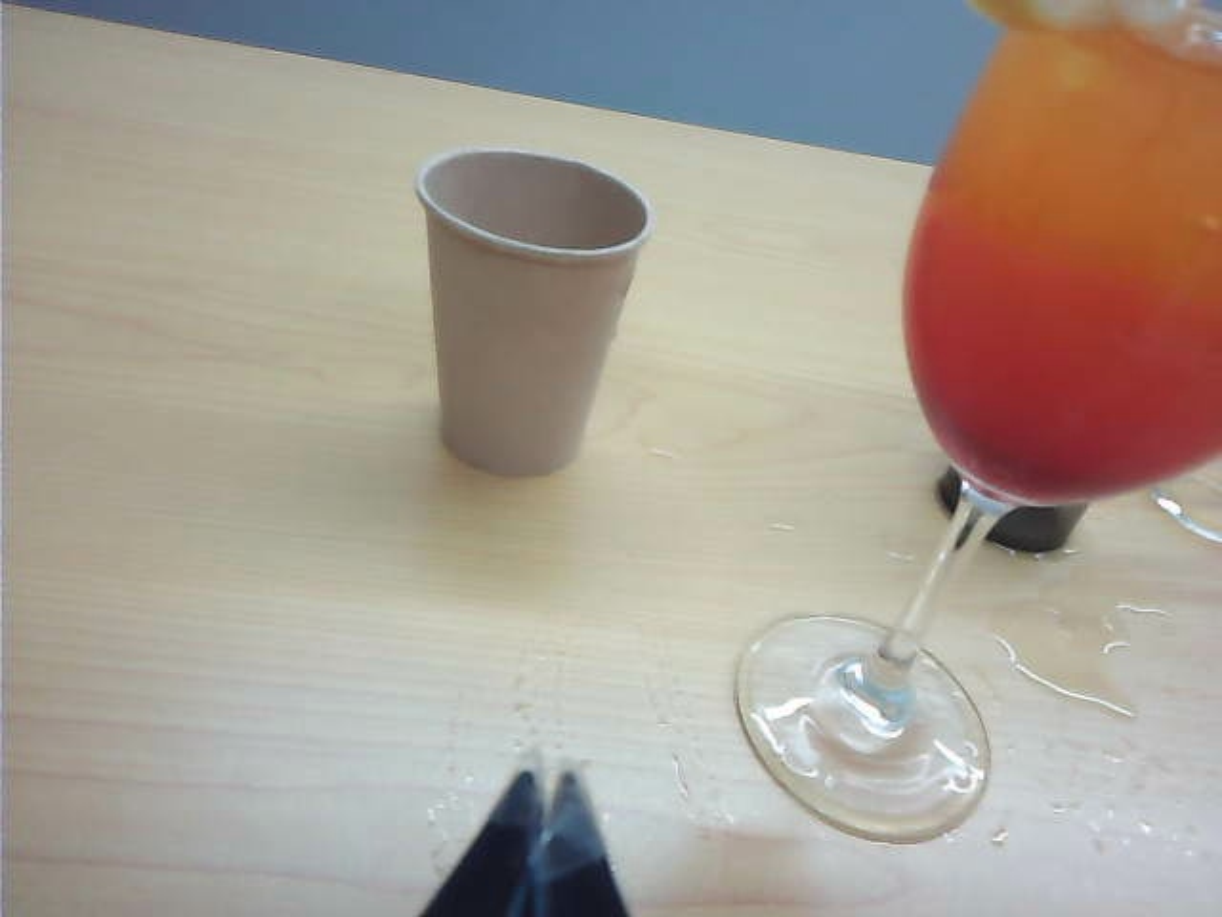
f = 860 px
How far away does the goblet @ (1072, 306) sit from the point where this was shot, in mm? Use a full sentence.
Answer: The depth of the goblet @ (1072, 306) is 141 millimetres.
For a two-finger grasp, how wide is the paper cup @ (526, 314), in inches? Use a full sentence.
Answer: A grasp on the paper cup @ (526, 314) requires a jaw opening of about 2.4 inches.
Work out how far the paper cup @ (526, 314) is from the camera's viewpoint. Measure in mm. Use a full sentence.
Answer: The paper cup @ (526, 314) is at a depth of 259 millimetres.
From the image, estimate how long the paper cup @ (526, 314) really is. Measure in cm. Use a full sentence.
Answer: Lengthwise, the paper cup @ (526, 314) comes in at around 11.1 centimetres.
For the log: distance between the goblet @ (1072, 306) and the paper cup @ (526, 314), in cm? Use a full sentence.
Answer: Measured point to point, the goblet @ (1072, 306) and the paper cup @ (526, 314) are 15.7 centimetres apart.
